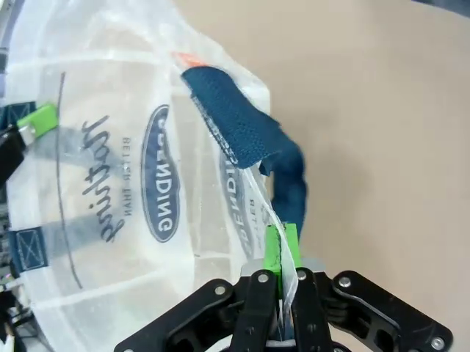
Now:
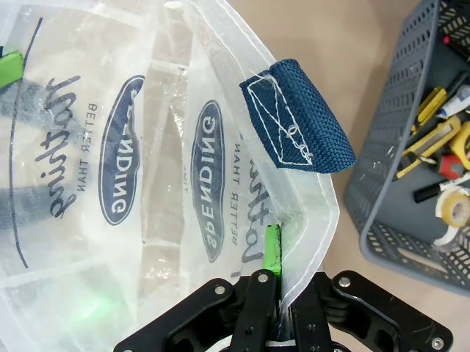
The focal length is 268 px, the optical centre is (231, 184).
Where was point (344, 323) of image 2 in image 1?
on the gripper
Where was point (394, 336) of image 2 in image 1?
on the gripper
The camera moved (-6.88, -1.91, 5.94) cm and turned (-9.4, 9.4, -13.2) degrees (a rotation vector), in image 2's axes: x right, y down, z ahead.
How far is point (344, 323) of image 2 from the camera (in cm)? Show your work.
Match in image 1: it moves with the camera, so can't triangulate
Estimated depth ≈ 9.2 cm
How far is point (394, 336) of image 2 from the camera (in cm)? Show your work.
Match in image 1: it moves with the camera, so can't triangulate
Estimated depth ≈ 6.5 cm
